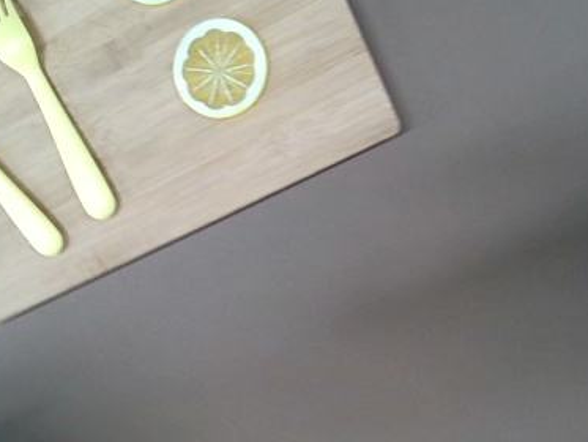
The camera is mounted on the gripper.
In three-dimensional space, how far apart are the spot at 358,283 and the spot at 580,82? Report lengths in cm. approximately 18.4 centimeters
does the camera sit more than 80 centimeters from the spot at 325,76 no
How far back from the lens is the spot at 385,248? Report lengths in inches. approximately 15.9 inches
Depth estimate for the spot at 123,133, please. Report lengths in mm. approximately 400 millimeters
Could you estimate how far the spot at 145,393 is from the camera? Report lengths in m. approximately 0.440 meters
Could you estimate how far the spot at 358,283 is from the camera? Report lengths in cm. approximately 41.0 centimeters
